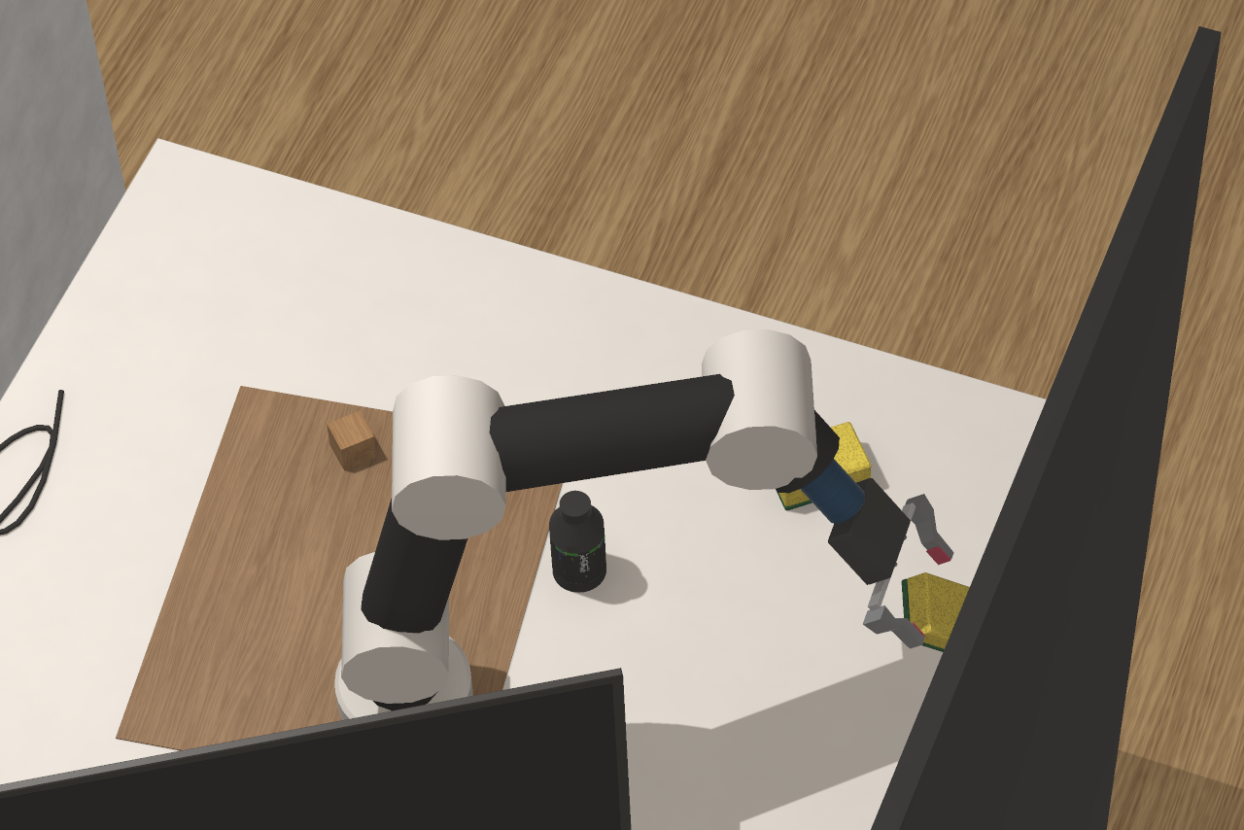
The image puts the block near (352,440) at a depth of 12.5 ft.
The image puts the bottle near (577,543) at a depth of 12.1 ft.
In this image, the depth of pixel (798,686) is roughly 12.1 ft.
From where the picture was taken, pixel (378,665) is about 11.6 ft away.
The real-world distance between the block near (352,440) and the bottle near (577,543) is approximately 0.9 ft.
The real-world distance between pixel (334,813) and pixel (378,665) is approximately 1.1 ft.
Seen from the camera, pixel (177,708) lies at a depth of 12.1 ft.
